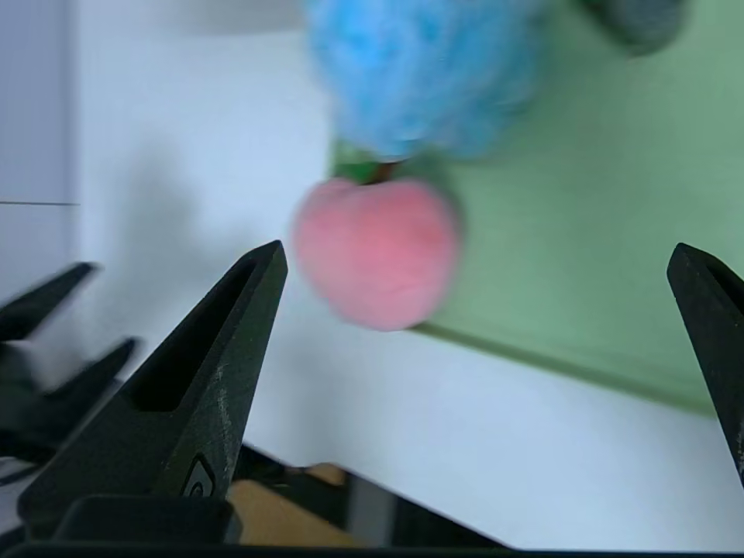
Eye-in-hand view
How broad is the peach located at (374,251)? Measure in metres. 0.105 metres.
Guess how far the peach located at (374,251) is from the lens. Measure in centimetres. 30.4 centimetres.
